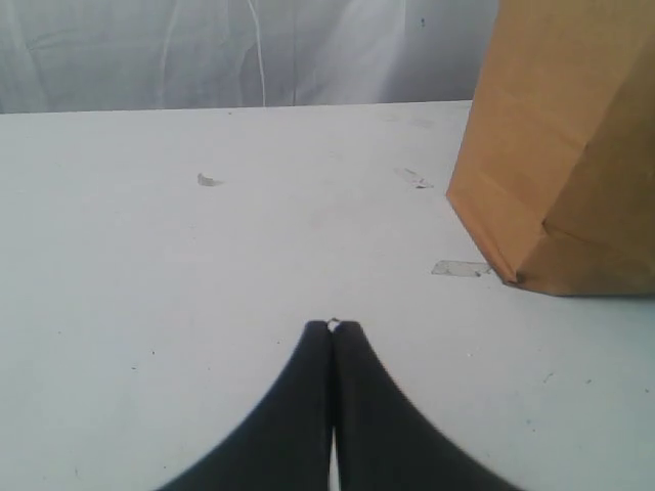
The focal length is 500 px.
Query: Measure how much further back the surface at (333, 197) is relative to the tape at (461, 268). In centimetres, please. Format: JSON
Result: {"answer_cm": 8.6}
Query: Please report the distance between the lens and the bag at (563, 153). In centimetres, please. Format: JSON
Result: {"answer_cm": 34.1}
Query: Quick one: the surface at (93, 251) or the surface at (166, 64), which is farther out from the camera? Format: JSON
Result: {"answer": "surface at (166, 64)"}
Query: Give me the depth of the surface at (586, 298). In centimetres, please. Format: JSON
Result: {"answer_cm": 40.1}
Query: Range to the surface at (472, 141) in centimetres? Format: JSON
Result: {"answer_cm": 43.5}
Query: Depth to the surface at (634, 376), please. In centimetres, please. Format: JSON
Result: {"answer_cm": 33.4}
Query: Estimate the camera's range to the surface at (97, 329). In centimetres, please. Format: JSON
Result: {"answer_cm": 34.1}
